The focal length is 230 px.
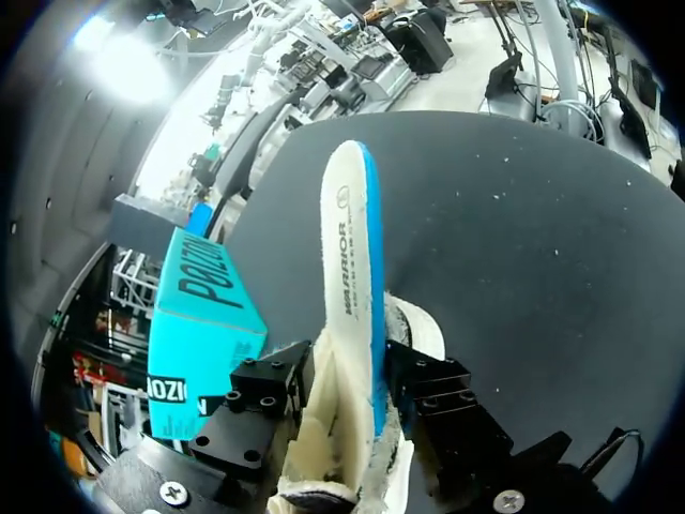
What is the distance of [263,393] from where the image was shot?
0.231ft

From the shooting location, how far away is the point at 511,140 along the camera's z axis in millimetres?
146

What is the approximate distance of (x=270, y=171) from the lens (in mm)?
516

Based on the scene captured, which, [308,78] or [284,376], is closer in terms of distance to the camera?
[284,376]

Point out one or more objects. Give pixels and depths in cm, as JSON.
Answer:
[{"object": "insole", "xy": [349, 236], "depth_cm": 11.4}]

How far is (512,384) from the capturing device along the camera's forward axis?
0.101m

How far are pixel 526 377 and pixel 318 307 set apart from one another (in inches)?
7.99

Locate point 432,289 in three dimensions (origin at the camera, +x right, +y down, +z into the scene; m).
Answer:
(0.063, 0.019, 0.163)

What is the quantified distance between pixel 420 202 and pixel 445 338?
12.1cm

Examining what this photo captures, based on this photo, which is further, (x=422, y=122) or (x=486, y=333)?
(x=422, y=122)

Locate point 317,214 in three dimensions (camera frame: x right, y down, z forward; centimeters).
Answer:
(-4.4, -6.6, 29.7)

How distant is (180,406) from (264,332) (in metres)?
0.190

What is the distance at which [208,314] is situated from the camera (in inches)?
9.08

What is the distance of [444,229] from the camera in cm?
17.1

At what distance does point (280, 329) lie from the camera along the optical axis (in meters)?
0.269

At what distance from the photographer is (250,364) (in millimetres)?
82

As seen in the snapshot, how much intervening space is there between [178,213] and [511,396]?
2.022 m

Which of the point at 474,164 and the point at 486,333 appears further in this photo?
the point at 474,164
